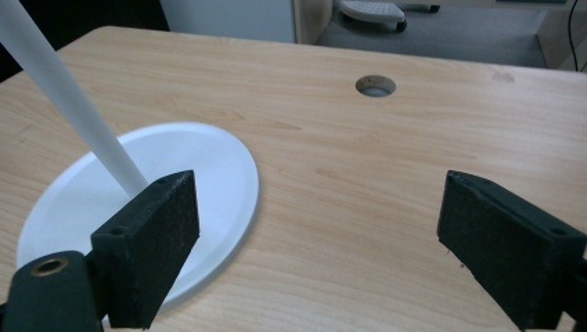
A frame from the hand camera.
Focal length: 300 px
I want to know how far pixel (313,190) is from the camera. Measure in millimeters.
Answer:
275 millimeters
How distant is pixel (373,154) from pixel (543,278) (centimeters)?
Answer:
24.0 centimeters
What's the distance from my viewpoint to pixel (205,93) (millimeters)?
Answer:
399 millimeters
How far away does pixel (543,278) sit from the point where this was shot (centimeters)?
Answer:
6.3 centimeters
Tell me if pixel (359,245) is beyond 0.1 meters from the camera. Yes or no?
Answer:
yes
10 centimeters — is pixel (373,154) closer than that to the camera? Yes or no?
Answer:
no
